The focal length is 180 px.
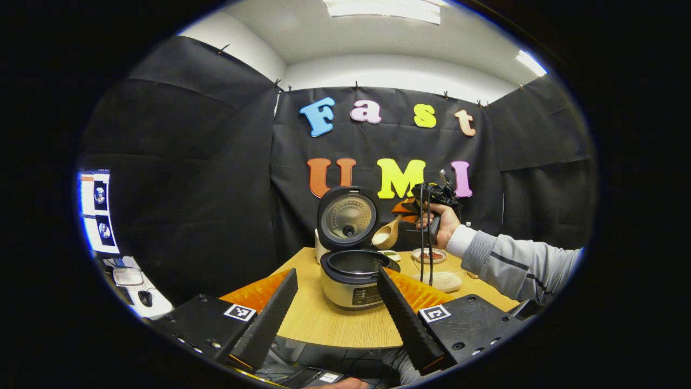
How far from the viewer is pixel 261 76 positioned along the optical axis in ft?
2.723

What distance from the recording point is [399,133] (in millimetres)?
1066

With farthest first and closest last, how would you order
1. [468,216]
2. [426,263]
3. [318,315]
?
[468,216] > [426,263] > [318,315]

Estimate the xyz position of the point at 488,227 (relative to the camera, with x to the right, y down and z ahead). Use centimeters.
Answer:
(105.4, 25.8, 90.8)

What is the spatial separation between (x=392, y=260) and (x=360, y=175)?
27.11 inches

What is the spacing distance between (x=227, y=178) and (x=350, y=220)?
69.7 centimetres

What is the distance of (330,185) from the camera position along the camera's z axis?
106.5 centimetres

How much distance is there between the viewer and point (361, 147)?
1076 millimetres

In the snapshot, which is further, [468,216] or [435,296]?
[468,216]

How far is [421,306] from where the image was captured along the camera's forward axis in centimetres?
8.0

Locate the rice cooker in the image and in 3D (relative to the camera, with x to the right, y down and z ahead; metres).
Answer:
(354, 273), at (0.026, 0.224, 0.401)

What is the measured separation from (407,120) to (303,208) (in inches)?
39.31

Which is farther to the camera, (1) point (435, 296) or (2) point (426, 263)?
(2) point (426, 263)

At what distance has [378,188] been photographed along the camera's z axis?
1061 mm

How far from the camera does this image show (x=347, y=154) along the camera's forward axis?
1.074 meters

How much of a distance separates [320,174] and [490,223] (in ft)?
4.230

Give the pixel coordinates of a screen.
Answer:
(97, 211)

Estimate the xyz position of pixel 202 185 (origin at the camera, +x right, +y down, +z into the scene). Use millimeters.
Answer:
(-683, -60, 622)

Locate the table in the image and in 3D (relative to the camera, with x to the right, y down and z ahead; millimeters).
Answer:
[335,323], at (-22, 373, 328)

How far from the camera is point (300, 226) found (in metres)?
1.080

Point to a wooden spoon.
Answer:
[385, 235]
